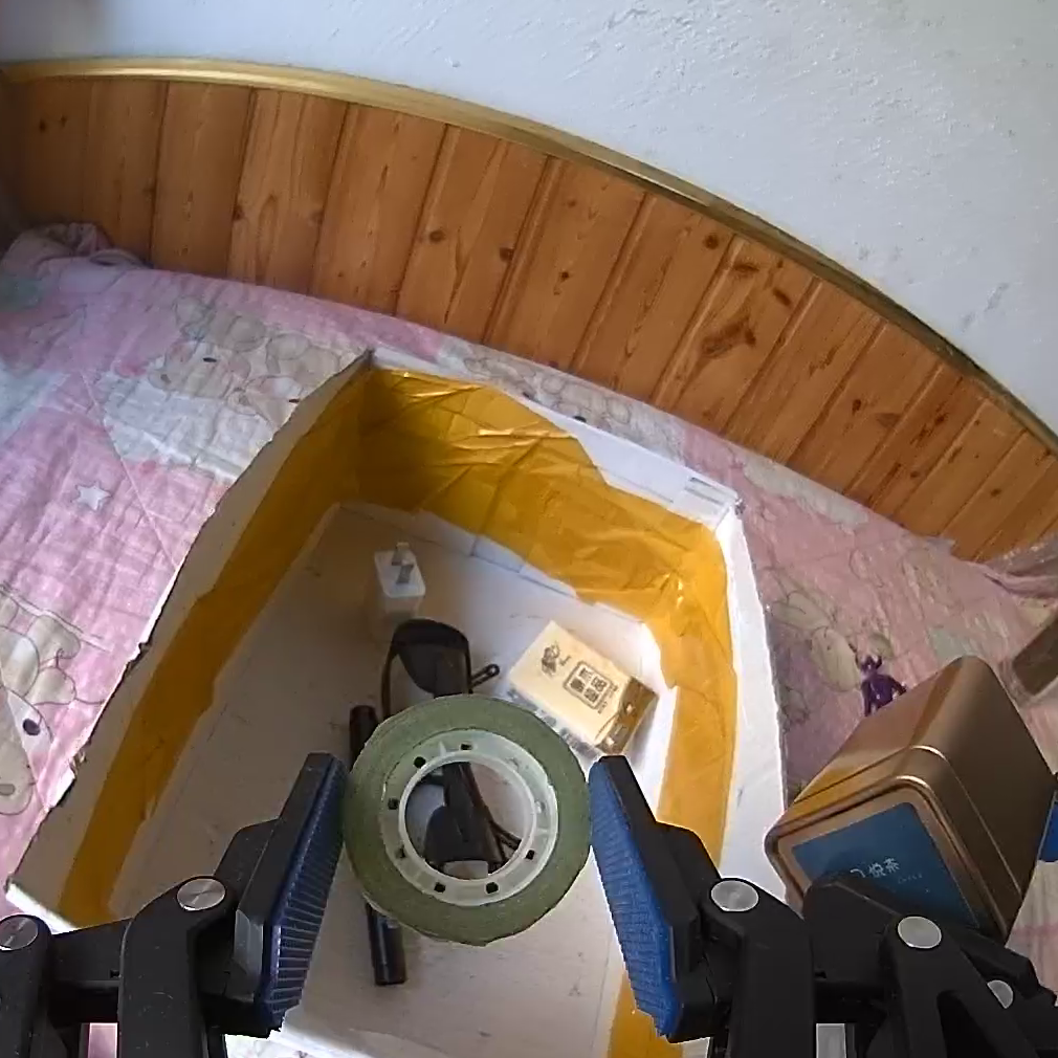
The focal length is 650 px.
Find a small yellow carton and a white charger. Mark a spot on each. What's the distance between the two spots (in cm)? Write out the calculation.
Small yellow carton: at (582, 691), depth ≈ 32.3 cm
White charger: at (396, 581), depth ≈ 31.4 cm
Offset across the image ≈ 10.9 cm
Depth offset = 32.3 − 31.4 = 0.9 cm
Distance = √(offset across the image² + depth offset²) = √(10.9² + 0.9²) = 10.9 cm
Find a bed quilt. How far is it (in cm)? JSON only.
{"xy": [53, 456], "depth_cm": 35.0}
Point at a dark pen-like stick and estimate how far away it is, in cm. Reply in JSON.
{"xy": [388, 952], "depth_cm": 23.0}
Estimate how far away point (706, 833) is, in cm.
23.5
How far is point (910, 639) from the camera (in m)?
0.505
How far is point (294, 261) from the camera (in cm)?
52.7
